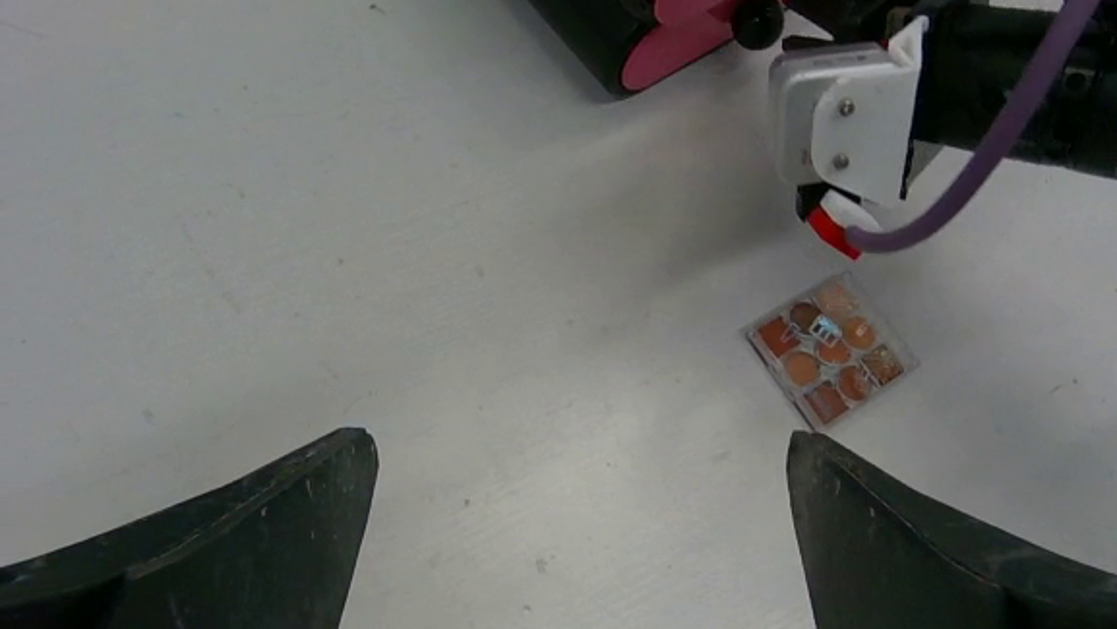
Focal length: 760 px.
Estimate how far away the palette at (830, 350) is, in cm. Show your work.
True span ≈ 6.7 cm
Endpoints: (794, 298), (867, 401)
Span in the image = √((867 − 794)² + (401 − 298)²) = 126 px
Depth = focal length × true span / span in the image = 760 × 6.7 / 126 = 40.4 cm
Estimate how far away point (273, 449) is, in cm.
34.8
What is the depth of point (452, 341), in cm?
37.8
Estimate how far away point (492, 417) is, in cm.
36.8
